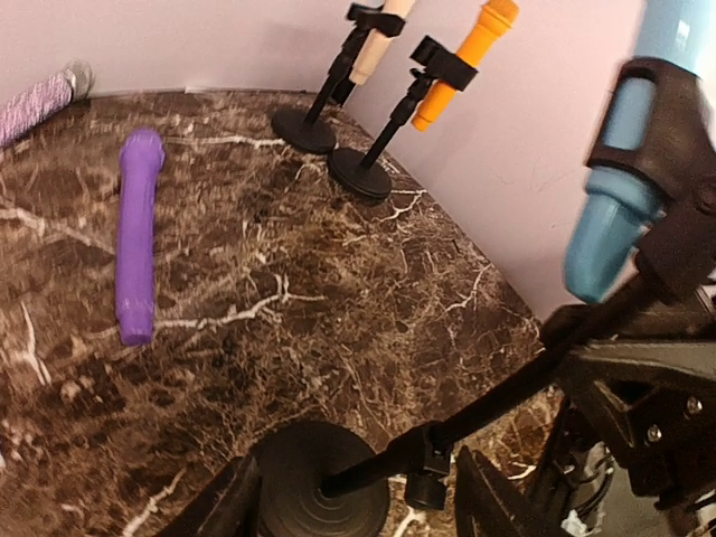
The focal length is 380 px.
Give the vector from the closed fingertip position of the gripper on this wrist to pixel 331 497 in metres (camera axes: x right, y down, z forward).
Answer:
(-0.015, 0.110, 0.152)

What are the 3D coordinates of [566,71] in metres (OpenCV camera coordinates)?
(0.366, -0.334, 0.514)

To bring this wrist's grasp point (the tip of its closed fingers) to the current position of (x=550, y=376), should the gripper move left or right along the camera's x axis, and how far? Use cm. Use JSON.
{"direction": "right", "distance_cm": 6.7}

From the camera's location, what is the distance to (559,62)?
515mm

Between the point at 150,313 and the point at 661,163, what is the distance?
0.308 metres

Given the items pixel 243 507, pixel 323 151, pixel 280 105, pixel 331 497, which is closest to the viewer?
pixel 243 507

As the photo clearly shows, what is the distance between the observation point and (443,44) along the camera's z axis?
2.086 feet

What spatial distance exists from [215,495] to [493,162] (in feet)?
2.291

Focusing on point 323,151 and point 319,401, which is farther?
point 323,151

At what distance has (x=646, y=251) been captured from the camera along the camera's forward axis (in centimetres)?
8.8

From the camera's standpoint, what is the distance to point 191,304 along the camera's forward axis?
1.012 feet

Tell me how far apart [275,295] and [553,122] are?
540mm

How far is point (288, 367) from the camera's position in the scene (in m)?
0.319

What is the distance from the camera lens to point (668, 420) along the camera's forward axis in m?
0.109

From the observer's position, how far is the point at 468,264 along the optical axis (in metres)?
0.582

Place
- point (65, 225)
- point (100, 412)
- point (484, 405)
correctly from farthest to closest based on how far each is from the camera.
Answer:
point (65, 225) > point (100, 412) > point (484, 405)

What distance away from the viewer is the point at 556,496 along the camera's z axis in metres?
0.364

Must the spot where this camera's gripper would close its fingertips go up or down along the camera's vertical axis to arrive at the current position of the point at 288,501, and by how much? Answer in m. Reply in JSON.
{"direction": "down", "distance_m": 0.109}

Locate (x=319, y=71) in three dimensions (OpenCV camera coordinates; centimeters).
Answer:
(-5.9, -39.8, 69.7)

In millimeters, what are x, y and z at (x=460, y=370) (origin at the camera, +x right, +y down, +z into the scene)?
(129, 117, 422)

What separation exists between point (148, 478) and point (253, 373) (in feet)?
0.399

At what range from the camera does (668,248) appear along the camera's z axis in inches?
3.23

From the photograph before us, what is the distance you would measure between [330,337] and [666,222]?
1.013 ft

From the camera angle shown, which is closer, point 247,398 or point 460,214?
point 247,398

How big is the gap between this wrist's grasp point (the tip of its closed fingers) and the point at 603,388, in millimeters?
96

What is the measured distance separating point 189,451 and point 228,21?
0.563 metres

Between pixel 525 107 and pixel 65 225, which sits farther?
pixel 525 107
